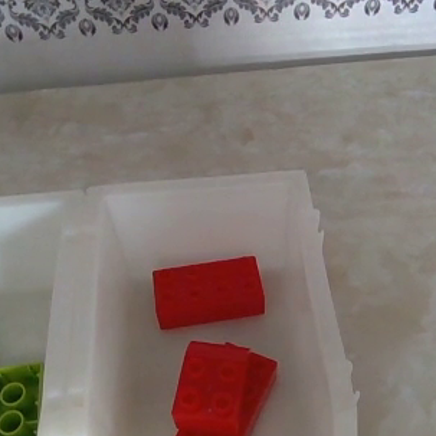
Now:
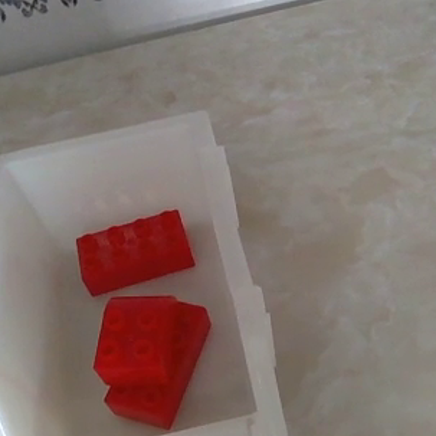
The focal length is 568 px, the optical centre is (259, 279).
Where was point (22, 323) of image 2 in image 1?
[107, 358]
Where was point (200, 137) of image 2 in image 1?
[297, 197]
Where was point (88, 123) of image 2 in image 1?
[165, 148]
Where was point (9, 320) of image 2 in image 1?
[100, 357]
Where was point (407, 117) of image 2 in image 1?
out of view
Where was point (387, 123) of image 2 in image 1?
out of view
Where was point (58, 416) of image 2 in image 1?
out of view
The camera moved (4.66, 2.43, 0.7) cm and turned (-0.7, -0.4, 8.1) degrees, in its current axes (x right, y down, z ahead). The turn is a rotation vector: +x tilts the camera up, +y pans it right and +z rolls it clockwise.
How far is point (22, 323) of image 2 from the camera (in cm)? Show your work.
Match in image 1: (107, 358)
Lens distortion: small
With the camera's turn undone = (107, 358) rotated by (0.7, 0.4, -8.1) degrees = (124, 371)
Parallax in x = 124 - 22 = 102 px
Pixels from centre = 124 - 259 = -135 px
Depth = (focal length * move right - pixels from centre * move ahead) / parallax = (568 * 4.66 - (-135) * 0.7) / 102 = (2646.88 - (-94.5)) / 102 = 2741.38 / 102 = 26.9 cm
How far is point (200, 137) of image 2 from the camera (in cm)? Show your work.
Match in image 1: (297, 197)
Lens distortion: small
With the camera's turn undone = (297, 197) rotated by (0.7, 0.4, -8.1) degrees = (289, 185)
Parallax in x = 289 - 200 = 89 px
Pixels from centre = 289 - 259 = 30 px
Depth = (focal length * move right - pixels from centre * move ahead) / parallax = (568 * 4.66 - 30 * 0.7) / 89 = (2646.88 - 21) / 89 = 2625.88 / 89 = 29.5 cm
